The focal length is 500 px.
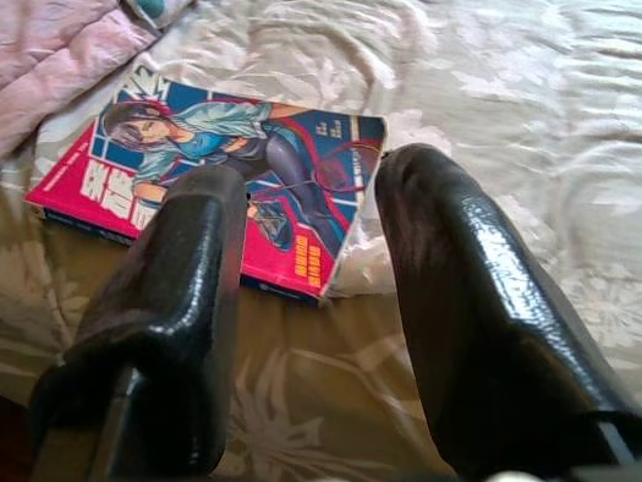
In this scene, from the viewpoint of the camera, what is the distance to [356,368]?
283mm

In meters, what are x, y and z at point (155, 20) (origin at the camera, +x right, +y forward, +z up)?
(-0.148, 0.431, 0.197)

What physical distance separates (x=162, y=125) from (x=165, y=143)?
0.020 metres

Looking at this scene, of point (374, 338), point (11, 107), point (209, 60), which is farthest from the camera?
point (209, 60)

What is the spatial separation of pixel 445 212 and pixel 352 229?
23.8 centimetres

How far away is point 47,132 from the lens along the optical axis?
34.7 centimetres

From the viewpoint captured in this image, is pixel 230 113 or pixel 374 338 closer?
pixel 374 338

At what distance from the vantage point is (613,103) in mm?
421

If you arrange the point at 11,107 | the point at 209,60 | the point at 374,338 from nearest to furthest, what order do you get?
the point at 374,338 → the point at 11,107 → the point at 209,60

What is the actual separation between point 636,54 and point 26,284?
0.556m

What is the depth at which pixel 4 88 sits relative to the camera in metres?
0.351

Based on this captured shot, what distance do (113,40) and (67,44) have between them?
3.5cm

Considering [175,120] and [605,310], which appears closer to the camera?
[605,310]

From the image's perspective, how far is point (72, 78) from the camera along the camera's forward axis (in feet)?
1.207

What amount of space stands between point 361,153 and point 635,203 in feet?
0.646

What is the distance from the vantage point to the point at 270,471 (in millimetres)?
376

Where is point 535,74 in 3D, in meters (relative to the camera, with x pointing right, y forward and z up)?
(0.191, 0.445, 0.150)

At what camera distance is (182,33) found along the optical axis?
1.478ft

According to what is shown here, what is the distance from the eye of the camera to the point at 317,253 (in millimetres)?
294

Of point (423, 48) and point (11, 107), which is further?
point (423, 48)

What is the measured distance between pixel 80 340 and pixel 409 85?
40.4 cm

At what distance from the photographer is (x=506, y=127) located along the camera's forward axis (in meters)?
0.397

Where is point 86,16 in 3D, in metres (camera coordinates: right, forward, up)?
(-0.197, 0.401, 0.188)
